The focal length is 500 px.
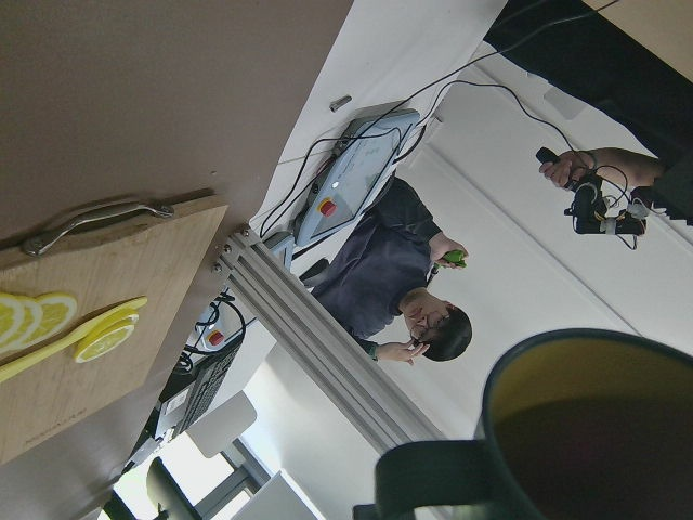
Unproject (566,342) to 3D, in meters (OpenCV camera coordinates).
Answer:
(0.068, 0.025, 0.157)

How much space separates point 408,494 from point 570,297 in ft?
7.863

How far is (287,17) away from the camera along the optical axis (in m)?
0.364

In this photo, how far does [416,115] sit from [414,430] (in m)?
0.659

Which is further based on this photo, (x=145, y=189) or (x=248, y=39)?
(x=145, y=189)

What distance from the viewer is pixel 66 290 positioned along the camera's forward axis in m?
0.379

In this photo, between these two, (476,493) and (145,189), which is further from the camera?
(145,189)

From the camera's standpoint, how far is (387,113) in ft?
2.977

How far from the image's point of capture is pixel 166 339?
636 mm

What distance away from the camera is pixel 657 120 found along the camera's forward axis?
1.159m

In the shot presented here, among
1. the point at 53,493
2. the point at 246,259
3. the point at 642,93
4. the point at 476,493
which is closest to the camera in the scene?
the point at 476,493

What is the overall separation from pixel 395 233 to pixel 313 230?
69.0cm

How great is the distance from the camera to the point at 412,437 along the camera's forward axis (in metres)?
0.486

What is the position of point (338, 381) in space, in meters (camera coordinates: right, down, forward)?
(-0.009, 0.122, 0.516)

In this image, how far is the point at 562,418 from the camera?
0.557 ft

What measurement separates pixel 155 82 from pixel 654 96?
118.7 cm

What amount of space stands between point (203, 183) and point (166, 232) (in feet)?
0.180

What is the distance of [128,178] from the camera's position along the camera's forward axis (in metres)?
0.364

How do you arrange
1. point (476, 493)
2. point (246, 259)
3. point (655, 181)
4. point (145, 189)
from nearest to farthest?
point (476, 493) < point (145, 189) < point (246, 259) < point (655, 181)

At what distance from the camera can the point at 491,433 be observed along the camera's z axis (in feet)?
0.419

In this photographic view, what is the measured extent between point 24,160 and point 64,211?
60mm

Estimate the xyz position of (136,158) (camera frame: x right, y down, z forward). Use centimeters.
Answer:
(-14.9, -7.4, 35.6)

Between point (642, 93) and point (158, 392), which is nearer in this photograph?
point (158, 392)
